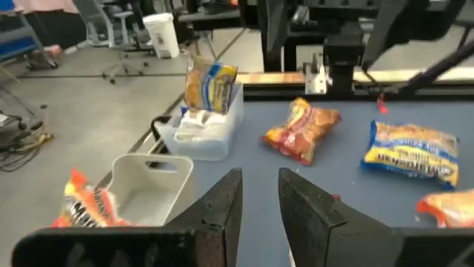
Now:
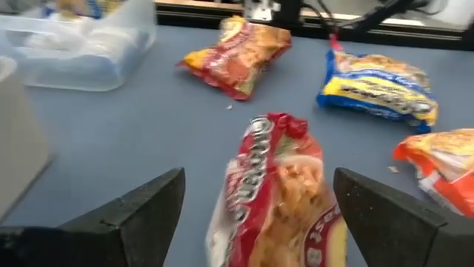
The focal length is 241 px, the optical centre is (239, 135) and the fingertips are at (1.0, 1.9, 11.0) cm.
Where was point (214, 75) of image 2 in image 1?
[286, 147]
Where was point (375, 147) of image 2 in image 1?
[404, 201]
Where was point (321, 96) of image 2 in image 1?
[363, 162]
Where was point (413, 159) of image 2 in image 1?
[433, 213]
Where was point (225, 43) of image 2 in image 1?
[293, 126]
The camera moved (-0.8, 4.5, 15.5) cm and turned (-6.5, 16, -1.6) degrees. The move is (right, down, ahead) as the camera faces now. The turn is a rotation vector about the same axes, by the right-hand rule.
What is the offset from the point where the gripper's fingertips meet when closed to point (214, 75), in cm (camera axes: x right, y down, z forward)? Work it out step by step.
Match in image 1: (286, 147)
Lens distortion: small
Without the rotation = (286, 147) rotated by (6.5, -16, 1.6) degrees = (218, 120)
Parallax in y = 120 − 75 = 45 px
Pixels from centre = 120 − 135 = -15 px
Depth = (focal length × move down − pixels from centre × move ahead) ÷ parallax = (241 × 4.5 − (-15) × 15.5) ÷ 45 = (1084.5 − (-232.5)) ÷ 45 = 1317 ÷ 45 = 29.3 cm
Right of the camera = (x − centre x) × depth ÷ focal length = (214 − 239) × 29.3 ÷ 241 = -3.0 cm
Down from the camera = (y − centre y) × depth ÷ focal length = (75 − 135) × 29.3 ÷ 241 = -7.3 cm
Offset = (right, down, depth) − fingertips = (-3.0, -7.3, 29.3) − (1.0, 1.9, 11.0) = (-4.0, -9.2, 18.3) cm
Would the fingertips close on that exact spot? no
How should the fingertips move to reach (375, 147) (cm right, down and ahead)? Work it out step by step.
Match in image 1: (404, 201)
Lens distortion: small
Without the rotation = (404, 201) rotated by (6.5, -16, 1.6) degrees = (316, 169)
Parallax in x = 316 − 375 = -59 px
Pixels from centre = 316 − 239 = 77 px
Depth = (focal length × move right − pixels from centre × move ahead) ÷ parallax = (241 × (-0.8) − 77 × 15.5) ÷ (-59) = (-192.8 − 1193.5) ÷ (-59) = -1386.3 ÷ (-59) = 23.5 cm
Right of the camera = (x − centre x) × depth ÷ focal length = (375 − 239) × 23.5 ÷ 241 = 13.3 cm
Down from the camera = (y − centre y) × depth ÷ focal length = (147 − 135) × 23.5 ÷ 241 = 1.2 cm
Offset = (right, down, depth) − fingertips = (13.3, 1.2, 23.5) − (1.0, 1.9, 11.0) = (12.3, -0.7, 12.5) cm
Would the fingertips close on that exact spot? no
